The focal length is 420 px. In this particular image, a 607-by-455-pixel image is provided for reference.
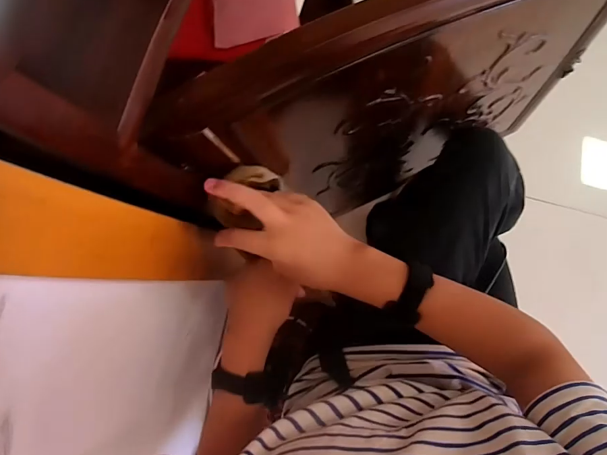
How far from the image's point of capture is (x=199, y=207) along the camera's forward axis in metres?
0.43

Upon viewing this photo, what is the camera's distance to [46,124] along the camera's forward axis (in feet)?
0.67

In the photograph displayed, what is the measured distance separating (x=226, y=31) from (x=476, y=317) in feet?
2.04

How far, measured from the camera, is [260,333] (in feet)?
1.40

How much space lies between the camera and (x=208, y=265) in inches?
19.41

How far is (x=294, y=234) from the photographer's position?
373 mm

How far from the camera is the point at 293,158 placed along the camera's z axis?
0.59m

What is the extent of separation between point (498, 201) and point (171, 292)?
41.8 centimetres

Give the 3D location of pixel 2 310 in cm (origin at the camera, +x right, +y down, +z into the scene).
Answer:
(-18.9, 5.4, 20.6)

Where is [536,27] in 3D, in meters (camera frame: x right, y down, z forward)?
(0.284, -0.243, 0.407)

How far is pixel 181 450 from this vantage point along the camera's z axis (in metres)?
0.52

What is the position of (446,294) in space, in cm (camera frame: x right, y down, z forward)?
(12.9, 6.1, 35.8)

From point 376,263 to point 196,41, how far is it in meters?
0.60

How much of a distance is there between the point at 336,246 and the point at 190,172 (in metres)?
0.16

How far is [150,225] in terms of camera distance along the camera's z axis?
360mm

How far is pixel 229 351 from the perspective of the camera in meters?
0.43
